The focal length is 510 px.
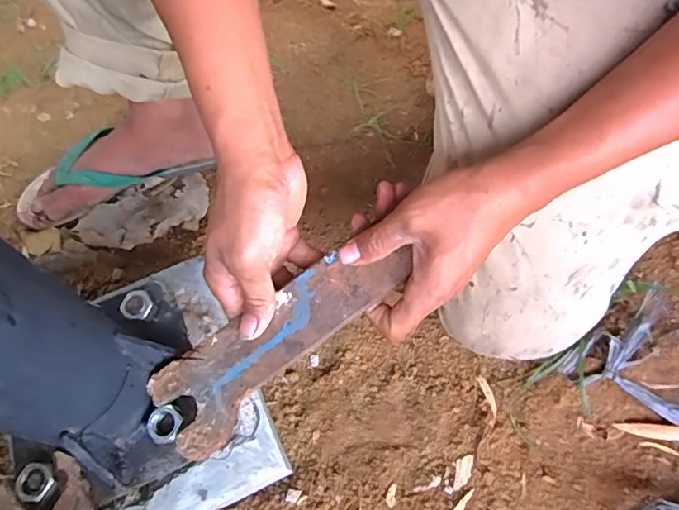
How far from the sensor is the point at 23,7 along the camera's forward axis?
2.901ft

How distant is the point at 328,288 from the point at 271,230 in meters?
0.065

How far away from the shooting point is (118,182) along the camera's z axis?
594 mm

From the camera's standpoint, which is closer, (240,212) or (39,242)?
(240,212)

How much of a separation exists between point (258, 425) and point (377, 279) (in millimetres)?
161

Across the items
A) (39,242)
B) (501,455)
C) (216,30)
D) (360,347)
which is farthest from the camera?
(39,242)

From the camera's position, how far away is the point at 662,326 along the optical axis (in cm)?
48.9

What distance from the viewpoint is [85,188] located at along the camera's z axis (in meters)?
0.585

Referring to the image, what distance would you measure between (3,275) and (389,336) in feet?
0.765

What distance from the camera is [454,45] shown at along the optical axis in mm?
374

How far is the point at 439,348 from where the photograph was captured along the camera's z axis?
0.510 meters

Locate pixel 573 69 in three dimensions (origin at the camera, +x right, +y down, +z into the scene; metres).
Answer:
(0.160, -0.126, 0.349)

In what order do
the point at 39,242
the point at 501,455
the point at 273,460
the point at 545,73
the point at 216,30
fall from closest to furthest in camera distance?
the point at 216,30, the point at 545,73, the point at 273,460, the point at 501,455, the point at 39,242

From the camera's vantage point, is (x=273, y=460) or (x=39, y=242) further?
(x=39, y=242)

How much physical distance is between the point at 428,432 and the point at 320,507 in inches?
4.62

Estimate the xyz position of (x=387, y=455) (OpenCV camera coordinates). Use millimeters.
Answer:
(44, 183, 461)

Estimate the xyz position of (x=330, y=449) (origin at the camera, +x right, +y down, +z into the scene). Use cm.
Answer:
(-0.9, 17.9, 46.6)

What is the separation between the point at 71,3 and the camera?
0.453 metres

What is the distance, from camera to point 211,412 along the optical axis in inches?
13.35

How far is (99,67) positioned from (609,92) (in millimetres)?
441

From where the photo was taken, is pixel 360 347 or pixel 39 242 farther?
pixel 39 242

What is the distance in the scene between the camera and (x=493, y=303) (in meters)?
0.409

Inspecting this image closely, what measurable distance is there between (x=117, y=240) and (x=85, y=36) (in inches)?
8.79
